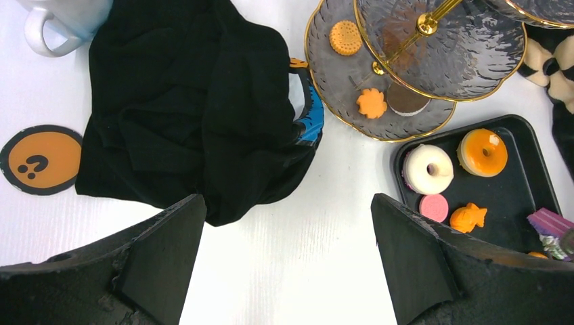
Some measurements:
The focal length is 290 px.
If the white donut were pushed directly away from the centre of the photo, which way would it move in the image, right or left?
right

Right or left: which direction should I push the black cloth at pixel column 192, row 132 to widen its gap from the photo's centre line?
left

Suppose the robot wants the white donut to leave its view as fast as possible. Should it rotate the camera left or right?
left

